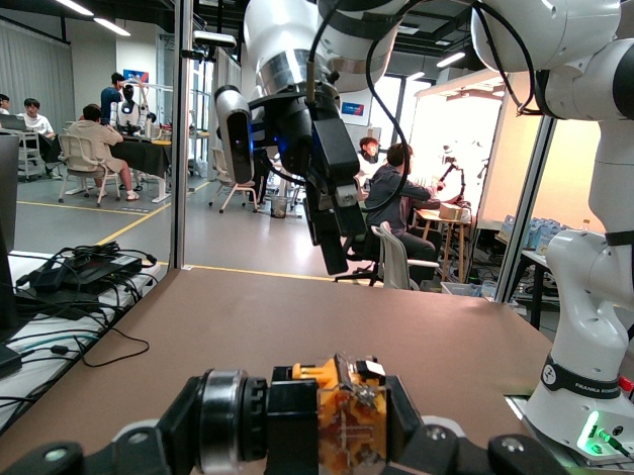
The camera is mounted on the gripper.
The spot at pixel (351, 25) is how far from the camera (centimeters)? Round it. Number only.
42
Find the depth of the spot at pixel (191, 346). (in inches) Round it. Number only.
37
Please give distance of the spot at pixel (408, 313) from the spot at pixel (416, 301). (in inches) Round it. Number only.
5
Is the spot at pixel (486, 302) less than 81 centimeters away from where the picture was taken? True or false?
false
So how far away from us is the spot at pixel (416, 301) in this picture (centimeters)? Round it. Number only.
137
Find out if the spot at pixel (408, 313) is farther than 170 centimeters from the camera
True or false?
false
